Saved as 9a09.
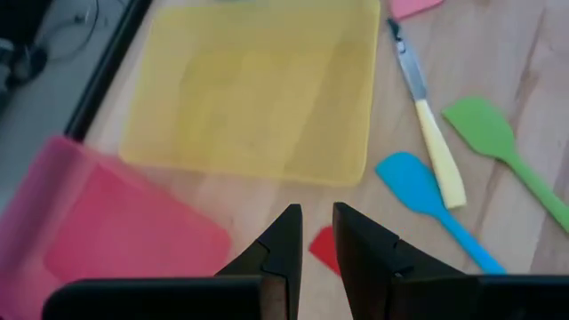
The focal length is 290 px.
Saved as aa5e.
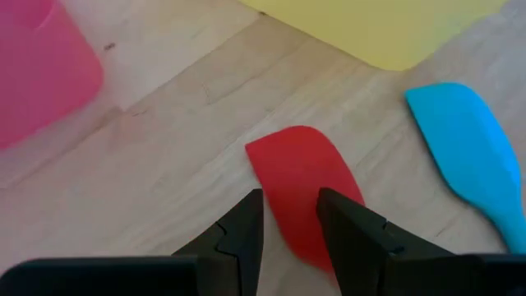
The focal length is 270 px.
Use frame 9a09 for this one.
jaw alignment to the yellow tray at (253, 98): 5.1 centimeters to the left, 1.0 centimeters up
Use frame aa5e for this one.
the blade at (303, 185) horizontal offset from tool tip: 0.6 centimeters to the right
